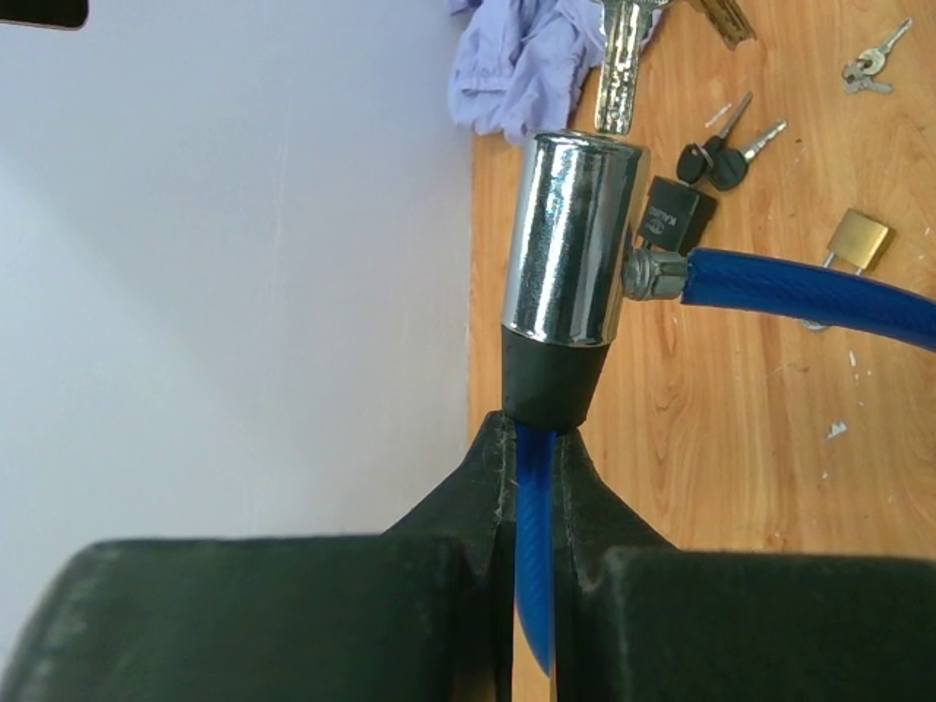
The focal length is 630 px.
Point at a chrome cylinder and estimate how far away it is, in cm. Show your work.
Pixel: (582, 171)
Endpoints: (551, 342), (590, 135)
Span in pixels = sqrt((590 - 551)**2 + (342 - 135)**2) = 211 px
Real span ~ 3.9 cm
Distance = focal length * real span / span in pixels = 630 * 3.9 / 211 = 11.6 cm
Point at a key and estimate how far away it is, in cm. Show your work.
Pixel: (695, 161)
Endpoints: (677, 179), (741, 115)
Span in pixels = sqrt((741 - 677)**2 + (179 - 115)**2) = 91 px
Real span ~ 6.3 cm
Distance = focal length * real span / span in pixels = 630 * 6.3 / 91 = 43.6 cm
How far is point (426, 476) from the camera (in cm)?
73.5
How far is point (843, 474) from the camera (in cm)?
36.4
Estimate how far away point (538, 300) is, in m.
0.12
